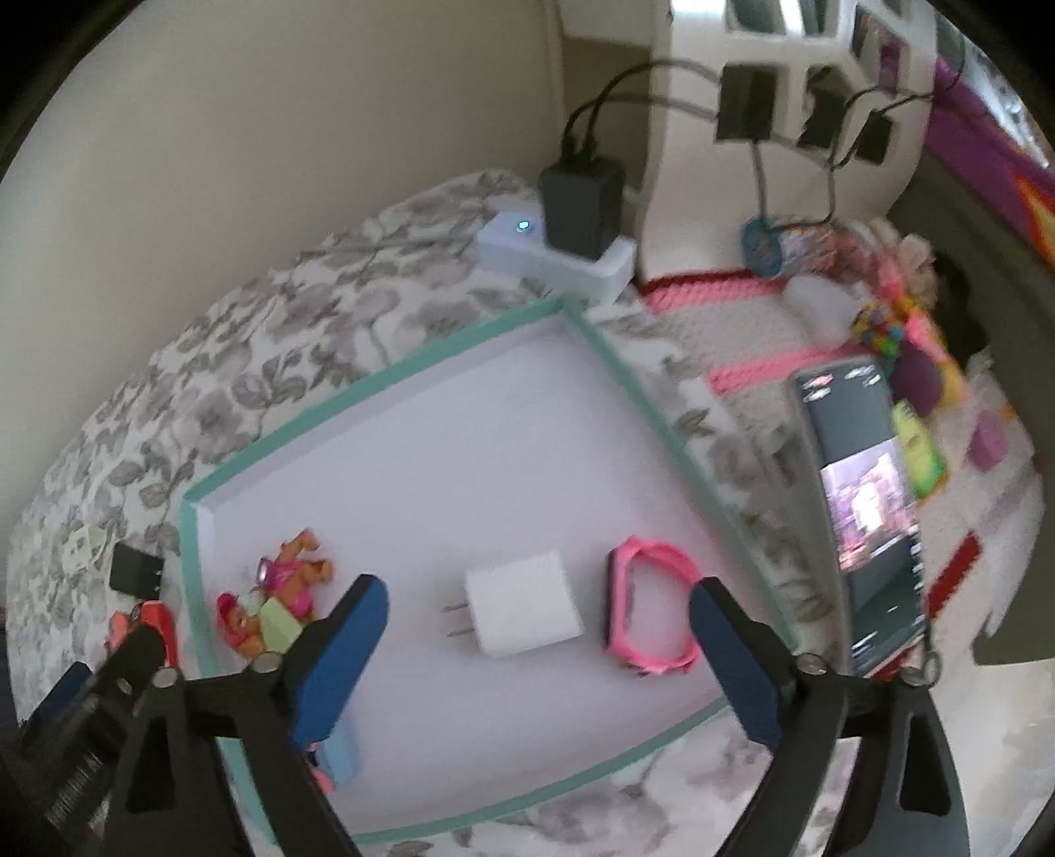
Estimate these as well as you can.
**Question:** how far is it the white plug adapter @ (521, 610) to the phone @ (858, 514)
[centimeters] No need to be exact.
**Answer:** My estimate is 16 cm.

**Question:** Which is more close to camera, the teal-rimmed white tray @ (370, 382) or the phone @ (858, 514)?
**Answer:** That would be the phone.

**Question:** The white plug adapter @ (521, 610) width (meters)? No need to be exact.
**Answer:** Approximately 0.04 m.

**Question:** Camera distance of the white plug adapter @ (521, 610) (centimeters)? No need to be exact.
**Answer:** It's roughly 16 cm from the lens.

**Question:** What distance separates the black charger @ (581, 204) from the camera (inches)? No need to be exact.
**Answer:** About 8 in from the camera.

